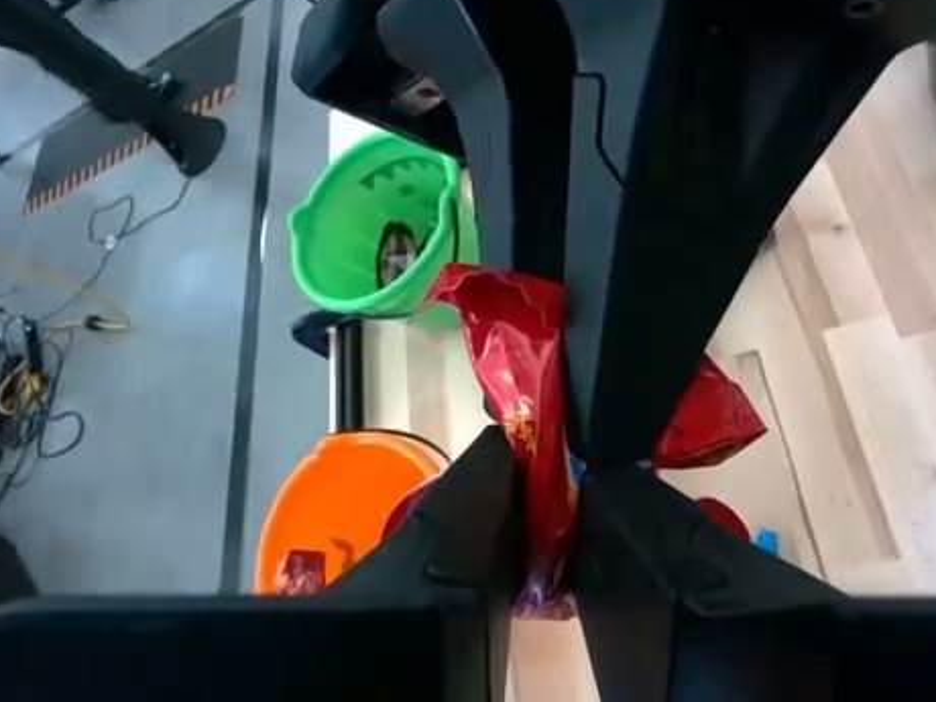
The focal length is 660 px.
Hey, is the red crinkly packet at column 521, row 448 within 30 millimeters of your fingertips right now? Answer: Yes.
